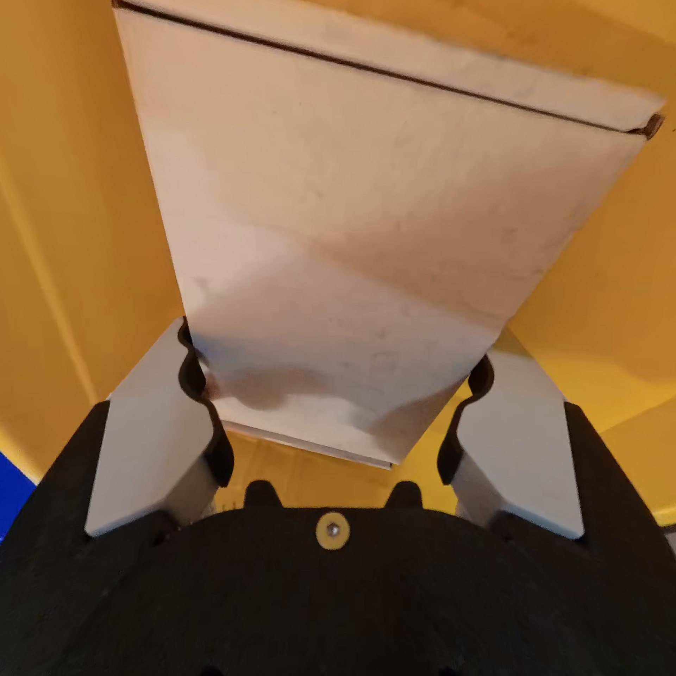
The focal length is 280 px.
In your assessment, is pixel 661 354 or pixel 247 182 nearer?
pixel 247 182

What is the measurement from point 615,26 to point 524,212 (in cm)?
7.4

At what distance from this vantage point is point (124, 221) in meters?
0.087

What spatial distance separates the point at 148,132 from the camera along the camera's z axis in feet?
0.203

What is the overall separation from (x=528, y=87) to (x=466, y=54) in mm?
12

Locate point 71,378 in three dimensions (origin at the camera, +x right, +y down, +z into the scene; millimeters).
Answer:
(-89, 14, 95)

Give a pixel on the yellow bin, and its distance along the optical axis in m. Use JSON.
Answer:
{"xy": [603, 292], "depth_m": 0.126}

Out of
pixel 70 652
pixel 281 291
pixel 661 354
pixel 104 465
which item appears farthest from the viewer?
pixel 661 354

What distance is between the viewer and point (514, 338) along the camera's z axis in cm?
10.8

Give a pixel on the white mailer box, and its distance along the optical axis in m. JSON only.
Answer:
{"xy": [329, 219], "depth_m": 0.069}

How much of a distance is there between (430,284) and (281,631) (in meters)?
0.075

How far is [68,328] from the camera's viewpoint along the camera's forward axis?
0.086 metres

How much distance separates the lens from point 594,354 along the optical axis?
0.147 meters

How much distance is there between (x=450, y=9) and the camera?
3.24 inches

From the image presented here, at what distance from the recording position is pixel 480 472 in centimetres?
6.4

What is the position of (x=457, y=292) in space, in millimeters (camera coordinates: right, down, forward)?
(33, -12, 78)

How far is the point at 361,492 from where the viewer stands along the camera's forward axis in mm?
166

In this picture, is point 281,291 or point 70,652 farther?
point 281,291
